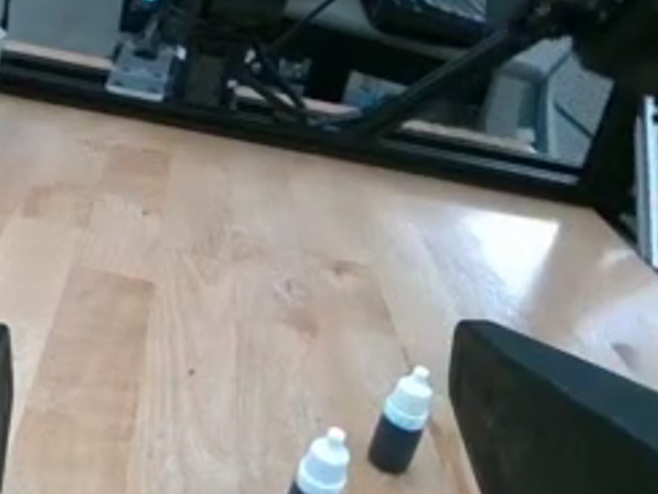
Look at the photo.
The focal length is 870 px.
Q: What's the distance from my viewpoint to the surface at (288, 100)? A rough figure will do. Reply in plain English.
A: From the viewpoint of this photo, the surface at (288, 100) is 80 cm away.
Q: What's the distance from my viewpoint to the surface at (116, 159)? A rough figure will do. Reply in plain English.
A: From the viewpoint of this photo, the surface at (116, 159) is 65 cm away.
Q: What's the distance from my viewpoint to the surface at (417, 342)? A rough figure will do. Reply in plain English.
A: From the viewpoint of this photo, the surface at (417, 342) is 52 cm away.
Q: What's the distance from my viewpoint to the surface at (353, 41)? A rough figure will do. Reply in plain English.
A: From the viewpoint of this photo, the surface at (353, 41) is 104 cm away.
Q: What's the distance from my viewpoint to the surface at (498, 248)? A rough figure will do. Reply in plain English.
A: From the viewpoint of this photo, the surface at (498, 248) is 68 cm away.
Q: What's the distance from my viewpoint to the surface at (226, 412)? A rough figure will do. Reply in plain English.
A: From the viewpoint of this photo, the surface at (226, 412) is 41 cm away.
